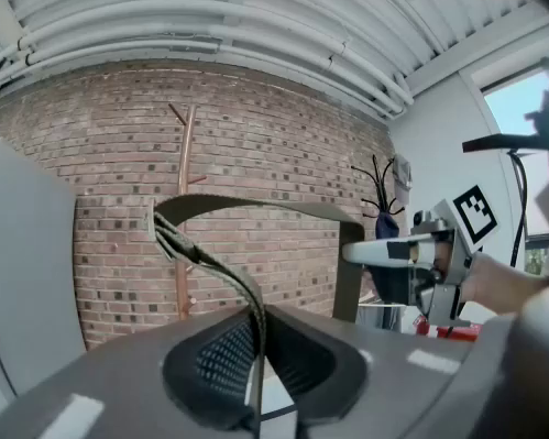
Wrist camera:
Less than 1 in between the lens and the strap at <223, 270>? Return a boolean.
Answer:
False
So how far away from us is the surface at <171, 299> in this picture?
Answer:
Approximately 26 in.
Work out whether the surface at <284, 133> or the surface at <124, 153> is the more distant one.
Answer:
That's the surface at <284, 133>.
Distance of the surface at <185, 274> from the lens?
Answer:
Somewhere near 17 in.
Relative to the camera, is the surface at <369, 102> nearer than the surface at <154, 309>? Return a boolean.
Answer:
False
